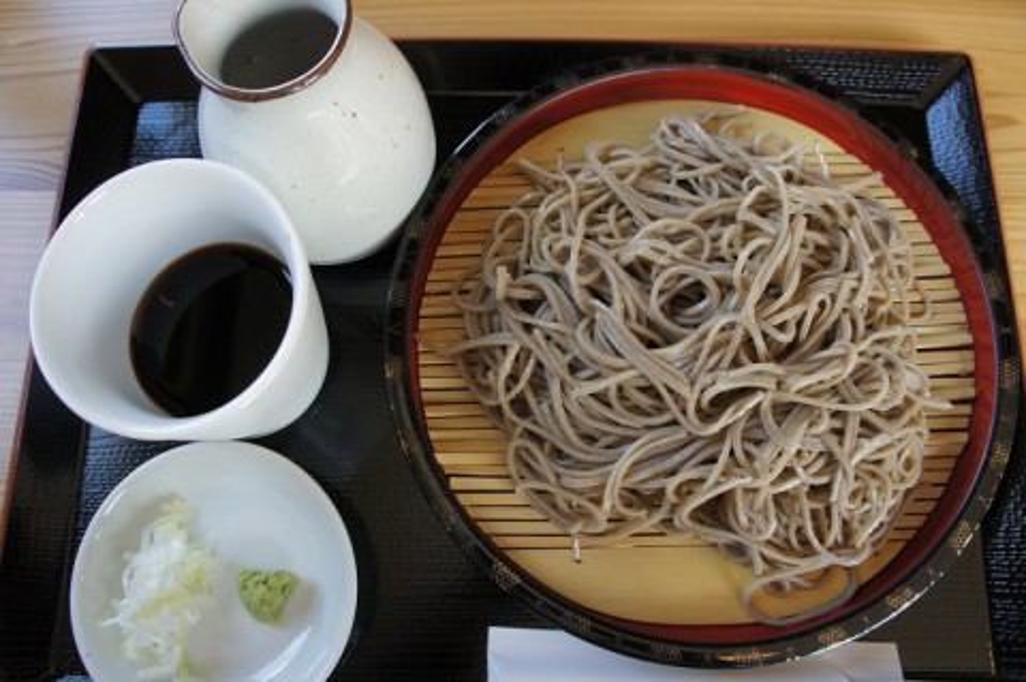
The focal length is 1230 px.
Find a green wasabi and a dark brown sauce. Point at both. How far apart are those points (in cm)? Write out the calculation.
Green wasabi: pixel (266, 593), depth ≈ 42.7 cm
Dark brown sauce: pixel (210, 326), depth ≈ 46.5 cm
Offset in the image plane ≈ 9.7 cm
Depth offset = 46.5 - 42.7 = 3.8 cm
Straight-line distance = √(offset in the image plane² + depth offset²) = √(9.7² + 3.8²) = 10.4 cm
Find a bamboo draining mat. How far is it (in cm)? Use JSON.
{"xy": [653, 554], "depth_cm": 44.2}
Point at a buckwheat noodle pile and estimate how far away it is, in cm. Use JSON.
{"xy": [704, 351], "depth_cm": 44.2}
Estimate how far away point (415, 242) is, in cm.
46.0
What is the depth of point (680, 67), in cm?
48.2
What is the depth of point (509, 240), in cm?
48.0
